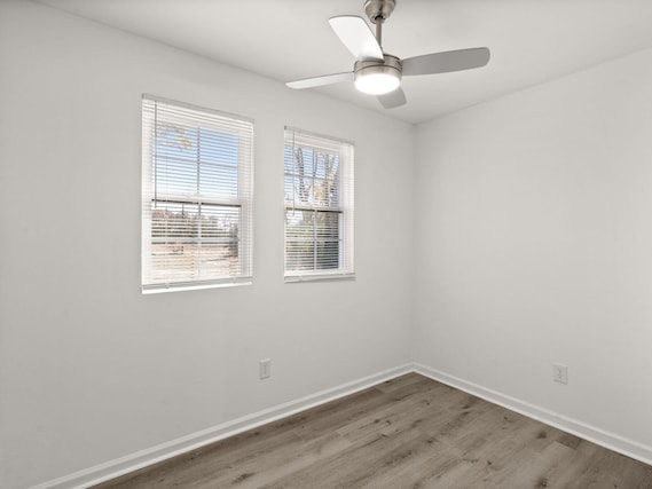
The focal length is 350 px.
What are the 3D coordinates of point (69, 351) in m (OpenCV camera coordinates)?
(-1.38, 0.57, 1.88)

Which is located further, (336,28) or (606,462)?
(606,462)

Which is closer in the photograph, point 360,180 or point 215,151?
point 215,151

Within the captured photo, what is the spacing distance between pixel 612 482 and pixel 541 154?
2165mm

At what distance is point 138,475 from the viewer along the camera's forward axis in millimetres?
2022

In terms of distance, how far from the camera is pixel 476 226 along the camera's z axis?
10.5 feet

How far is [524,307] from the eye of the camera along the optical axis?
2858 millimetres

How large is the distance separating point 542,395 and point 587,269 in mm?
1021

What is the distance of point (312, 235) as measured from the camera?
298cm

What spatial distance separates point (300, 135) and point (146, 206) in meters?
1.32

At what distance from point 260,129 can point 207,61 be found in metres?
0.55

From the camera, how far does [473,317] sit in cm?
321

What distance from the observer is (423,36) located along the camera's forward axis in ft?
6.94

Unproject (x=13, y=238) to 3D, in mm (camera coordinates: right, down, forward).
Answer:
(-1547, -29, 1728)

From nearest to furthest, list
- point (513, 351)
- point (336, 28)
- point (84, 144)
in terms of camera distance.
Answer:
point (336, 28), point (84, 144), point (513, 351)

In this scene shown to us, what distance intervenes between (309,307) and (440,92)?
206 centimetres

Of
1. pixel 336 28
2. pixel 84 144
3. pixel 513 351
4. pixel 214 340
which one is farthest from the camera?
pixel 513 351

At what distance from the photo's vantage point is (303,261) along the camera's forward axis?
291 centimetres

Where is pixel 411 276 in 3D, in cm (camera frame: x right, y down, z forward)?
(90, 33, 371)

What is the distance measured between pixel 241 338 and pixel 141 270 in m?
0.82

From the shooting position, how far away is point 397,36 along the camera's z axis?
6.94 ft

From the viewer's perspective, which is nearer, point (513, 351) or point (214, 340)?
point (214, 340)

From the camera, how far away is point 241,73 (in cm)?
252
